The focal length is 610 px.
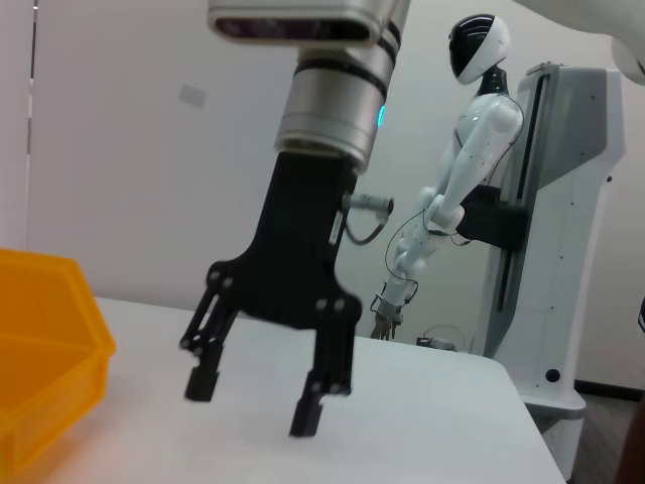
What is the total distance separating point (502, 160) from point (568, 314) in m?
0.531

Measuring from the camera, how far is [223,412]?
498 millimetres

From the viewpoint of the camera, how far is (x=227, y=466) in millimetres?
422

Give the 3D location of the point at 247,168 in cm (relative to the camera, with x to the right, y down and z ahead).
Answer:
(-8.6, -9.5, 76.8)

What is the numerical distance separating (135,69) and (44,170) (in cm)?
17.2

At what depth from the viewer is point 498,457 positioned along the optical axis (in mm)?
484

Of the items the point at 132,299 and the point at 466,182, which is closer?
the point at 132,299

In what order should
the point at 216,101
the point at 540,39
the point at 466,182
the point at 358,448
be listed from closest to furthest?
the point at 358,448, the point at 216,101, the point at 466,182, the point at 540,39

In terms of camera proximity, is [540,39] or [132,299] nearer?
[132,299]

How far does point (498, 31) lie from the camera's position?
6.122ft

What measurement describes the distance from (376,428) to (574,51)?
8.244 ft

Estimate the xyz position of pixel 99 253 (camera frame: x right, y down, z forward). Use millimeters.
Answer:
(-277, 12, 790)

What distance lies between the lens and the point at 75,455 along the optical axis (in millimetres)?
412

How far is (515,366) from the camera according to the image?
1981 mm

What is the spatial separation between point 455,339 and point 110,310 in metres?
1.846

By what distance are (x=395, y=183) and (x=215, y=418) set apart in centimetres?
228.9

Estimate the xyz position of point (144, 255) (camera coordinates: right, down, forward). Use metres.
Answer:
(-0.219, 0.014, 0.789)

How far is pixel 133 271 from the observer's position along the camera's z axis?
31.21 inches

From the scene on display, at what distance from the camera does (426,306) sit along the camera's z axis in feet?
8.690

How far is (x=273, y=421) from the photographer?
1.616ft

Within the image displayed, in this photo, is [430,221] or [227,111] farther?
[430,221]

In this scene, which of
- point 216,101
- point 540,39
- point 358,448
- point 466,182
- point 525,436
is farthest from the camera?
point 540,39

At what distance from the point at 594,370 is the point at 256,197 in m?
2.692
